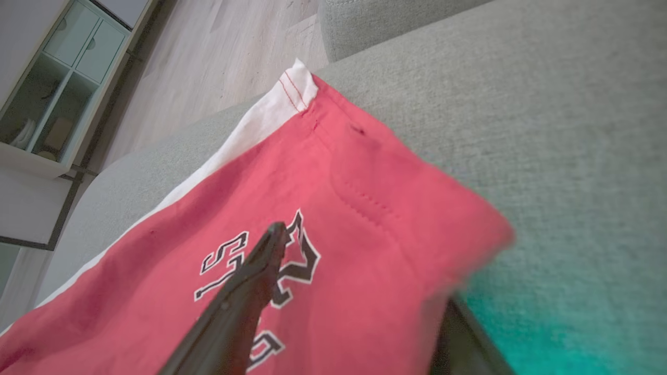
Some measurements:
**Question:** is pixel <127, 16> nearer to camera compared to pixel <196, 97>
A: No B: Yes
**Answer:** A: No

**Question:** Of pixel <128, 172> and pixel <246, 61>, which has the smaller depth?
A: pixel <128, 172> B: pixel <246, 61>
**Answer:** A: pixel <128, 172>

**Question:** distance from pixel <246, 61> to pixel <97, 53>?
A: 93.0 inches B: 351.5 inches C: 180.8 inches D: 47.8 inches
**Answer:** D: 47.8 inches

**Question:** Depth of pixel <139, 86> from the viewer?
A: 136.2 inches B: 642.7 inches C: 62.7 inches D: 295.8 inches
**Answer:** C: 62.7 inches

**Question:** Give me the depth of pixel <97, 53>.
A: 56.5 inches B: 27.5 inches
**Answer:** A: 56.5 inches

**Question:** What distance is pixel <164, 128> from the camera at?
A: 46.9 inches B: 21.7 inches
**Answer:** A: 46.9 inches

